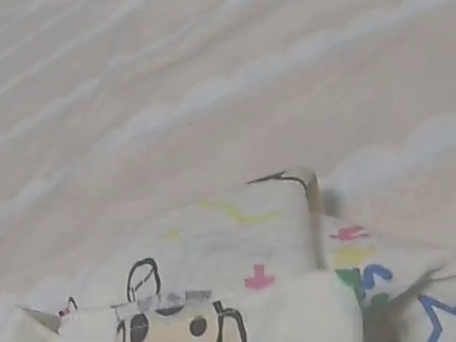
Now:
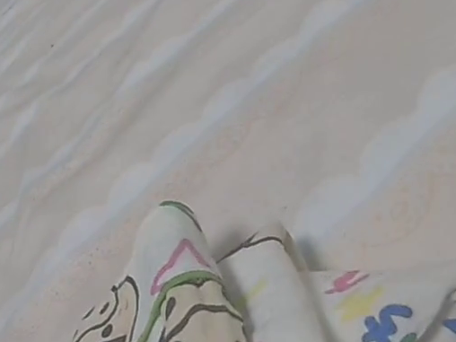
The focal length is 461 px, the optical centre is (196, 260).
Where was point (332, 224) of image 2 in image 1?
[361, 184]
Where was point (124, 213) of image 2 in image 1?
[190, 117]
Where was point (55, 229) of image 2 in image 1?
[126, 113]
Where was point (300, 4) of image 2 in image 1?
out of view
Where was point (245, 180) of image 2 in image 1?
[303, 122]
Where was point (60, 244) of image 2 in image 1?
[126, 127]
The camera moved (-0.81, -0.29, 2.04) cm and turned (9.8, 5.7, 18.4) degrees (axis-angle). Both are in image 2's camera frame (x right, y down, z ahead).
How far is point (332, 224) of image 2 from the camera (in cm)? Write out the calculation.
Match in image 1: (361, 184)
Lens distortion: too large to triangulate
Estimated depth ≈ 14.4 cm
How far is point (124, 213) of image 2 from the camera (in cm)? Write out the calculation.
Match in image 1: (190, 117)
Lens distortion: small
Corrected for the turn = (190, 117) rotated by (-9.8, -5.7, -18.4) degrees = (114, 214)
Shift in x = 114 − 124 = -10 px
Pixels from centre = 114 − 196 = -82 px
Depth = (focal length × move right − pixels from centre × move ahead) ÷ shift = (461 × (-0.81) − (-82) × 2.04) ÷ (-10) = (-373.41 − (-167.28)) ÷ (-10) = -206.13 ÷ (-10) = 20.6 cm
